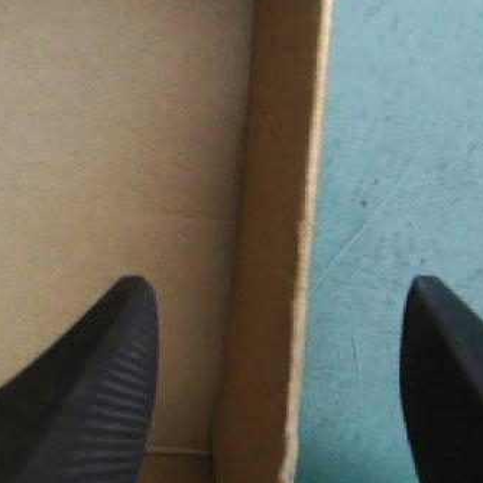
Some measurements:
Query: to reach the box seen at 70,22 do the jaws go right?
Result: no
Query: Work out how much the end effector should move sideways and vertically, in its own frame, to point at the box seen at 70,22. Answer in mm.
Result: left 71 and up 23
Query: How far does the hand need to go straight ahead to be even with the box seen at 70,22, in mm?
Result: 144
